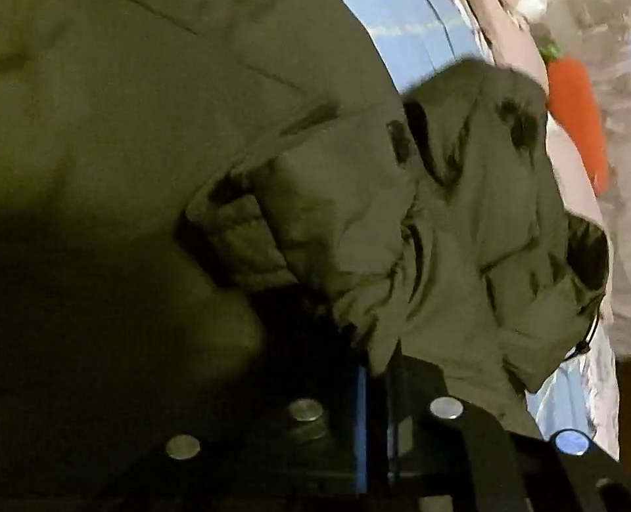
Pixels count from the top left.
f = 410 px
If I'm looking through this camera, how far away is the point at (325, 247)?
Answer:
It's roughly 10.3 cm from the lens.
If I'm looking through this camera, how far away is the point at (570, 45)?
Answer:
It's roughly 100.5 cm from the lens.
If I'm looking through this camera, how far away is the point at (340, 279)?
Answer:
It's roughly 10.2 cm from the lens.
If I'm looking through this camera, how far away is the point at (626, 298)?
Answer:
It's roughly 127.6 cm from the lens.
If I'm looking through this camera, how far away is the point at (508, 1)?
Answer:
It's roughly 79.3 cm from the lens.
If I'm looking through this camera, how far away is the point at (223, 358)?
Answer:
It's roughly 12.4 cm from the lens.
